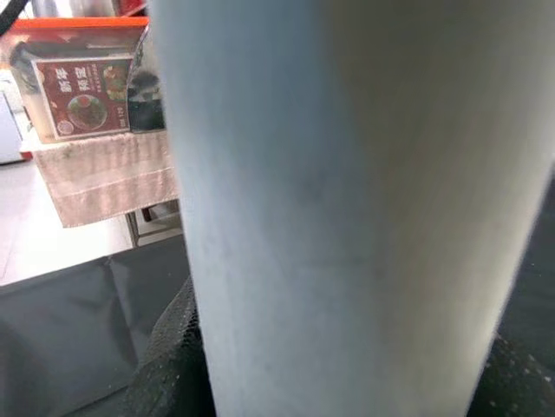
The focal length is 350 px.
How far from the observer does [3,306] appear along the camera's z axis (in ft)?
0.904

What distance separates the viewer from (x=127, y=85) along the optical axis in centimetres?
73.5

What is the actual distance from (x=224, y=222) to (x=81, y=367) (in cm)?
22.5

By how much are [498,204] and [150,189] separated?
0.877 metres

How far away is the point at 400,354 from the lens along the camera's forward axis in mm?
54

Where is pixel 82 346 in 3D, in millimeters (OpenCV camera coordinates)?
(-129, 92, 231)

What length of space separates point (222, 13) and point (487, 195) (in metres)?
0.040

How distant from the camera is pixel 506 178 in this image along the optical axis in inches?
1.78

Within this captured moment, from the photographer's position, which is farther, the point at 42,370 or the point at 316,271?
the point at 42,370

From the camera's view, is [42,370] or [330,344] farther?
[42,370]

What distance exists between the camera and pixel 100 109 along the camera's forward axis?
72.0 cm

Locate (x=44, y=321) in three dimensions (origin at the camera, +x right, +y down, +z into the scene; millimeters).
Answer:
(-171, 84, 256)

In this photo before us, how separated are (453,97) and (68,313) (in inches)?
11.70

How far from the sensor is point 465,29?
0.123ft

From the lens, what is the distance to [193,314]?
0.228ft

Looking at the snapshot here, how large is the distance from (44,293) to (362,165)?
0.323 meters

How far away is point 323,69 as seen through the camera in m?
0.039

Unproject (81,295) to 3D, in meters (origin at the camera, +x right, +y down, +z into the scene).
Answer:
(-0.156, 0.071, 0.276)

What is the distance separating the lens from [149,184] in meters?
0.848

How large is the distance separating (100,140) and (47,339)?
23.36 inches

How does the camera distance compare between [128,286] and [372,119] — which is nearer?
[372,119]
